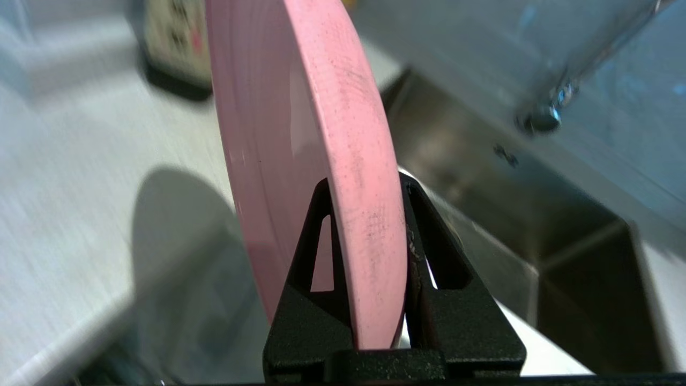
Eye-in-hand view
The picture puts point (200, 59) at a depth of three hundred twenty-two millimetres.
